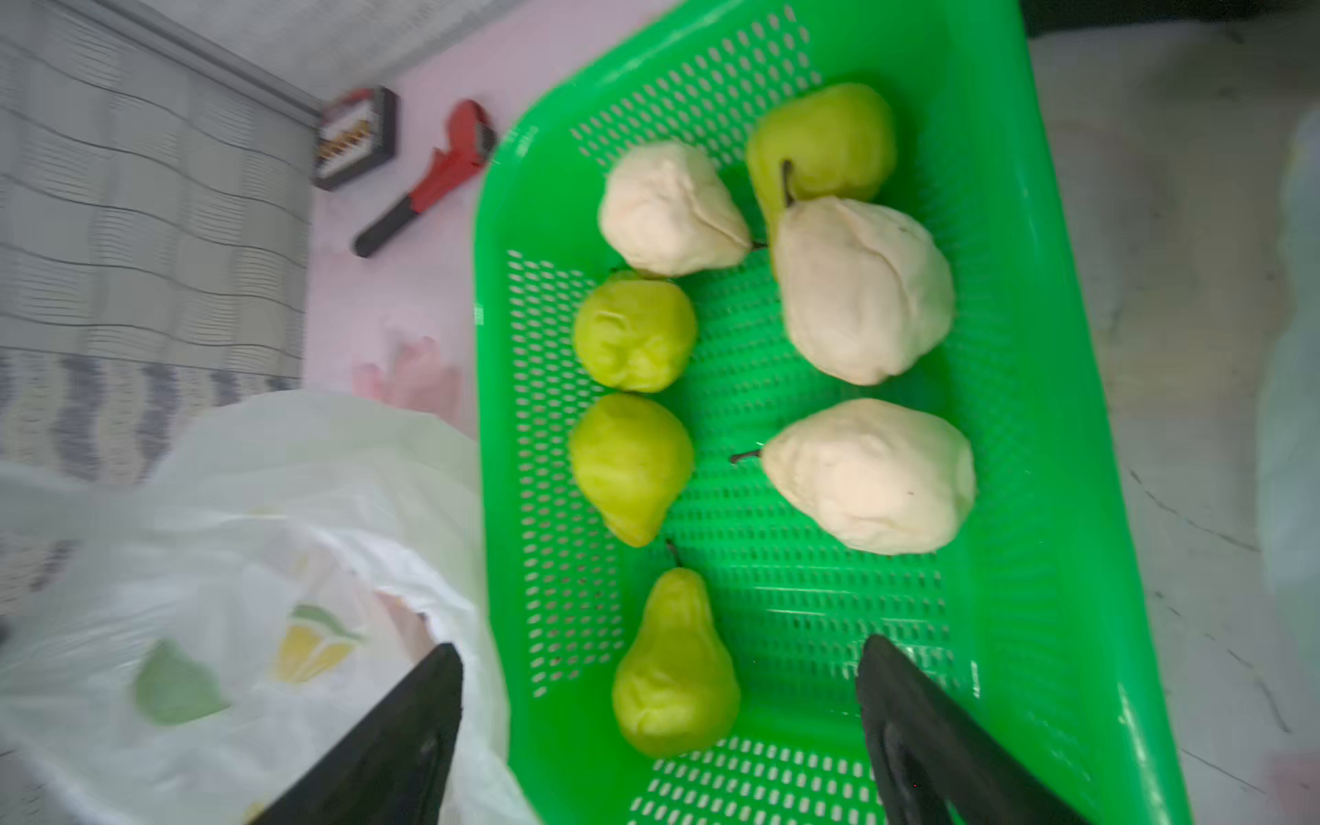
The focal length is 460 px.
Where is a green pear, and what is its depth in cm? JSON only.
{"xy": [676, 683], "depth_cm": 23.6}
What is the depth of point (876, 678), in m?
0.09
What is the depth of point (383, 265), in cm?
50.1
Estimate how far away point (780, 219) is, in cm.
21.5
